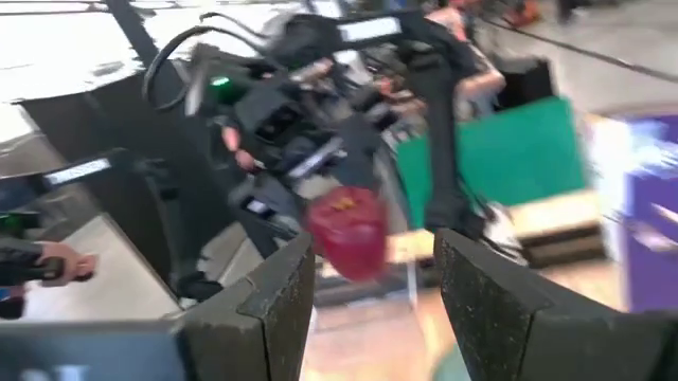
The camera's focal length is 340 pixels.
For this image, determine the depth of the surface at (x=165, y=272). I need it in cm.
270.9 centimetres

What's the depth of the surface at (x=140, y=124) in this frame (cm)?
294.5 centimetres

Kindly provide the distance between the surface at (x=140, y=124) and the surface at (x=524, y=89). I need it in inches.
121.2 inches

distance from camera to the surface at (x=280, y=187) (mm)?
325 millimetres

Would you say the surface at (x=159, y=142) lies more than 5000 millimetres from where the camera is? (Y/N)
N

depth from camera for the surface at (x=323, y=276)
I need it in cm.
69.3 centimetres

